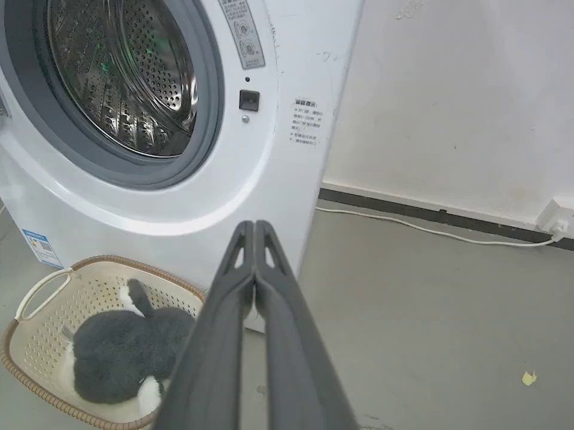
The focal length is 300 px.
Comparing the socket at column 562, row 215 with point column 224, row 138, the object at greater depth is the socket at column 562, row 215.
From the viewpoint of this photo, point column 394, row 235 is 0.91 m away.
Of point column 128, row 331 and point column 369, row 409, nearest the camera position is point column 128, row 331.
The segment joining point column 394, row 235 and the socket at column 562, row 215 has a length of 0.44 m.
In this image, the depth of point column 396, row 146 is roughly 0.85 m.
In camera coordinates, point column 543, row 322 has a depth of 0.73 m.
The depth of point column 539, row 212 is 0.90 m.
